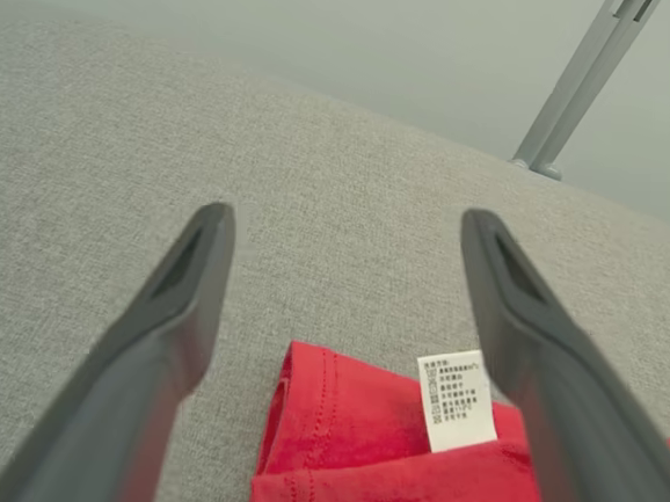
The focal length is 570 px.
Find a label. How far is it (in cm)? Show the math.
Position in the image: (454, 400)
Opposite edges: (450, 352), (464, 446)
Size in pixels = √((464 − 450)² + (446 − 352)²) = 95 px
Physical size ≈ 3.2 cm
Depth = focal length × physical size ÷ size in pixels = 570 × 3.2 ÷ 95 = 19.2 cm
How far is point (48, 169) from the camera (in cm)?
27.4
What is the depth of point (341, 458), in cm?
18.5
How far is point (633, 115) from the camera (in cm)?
75.6
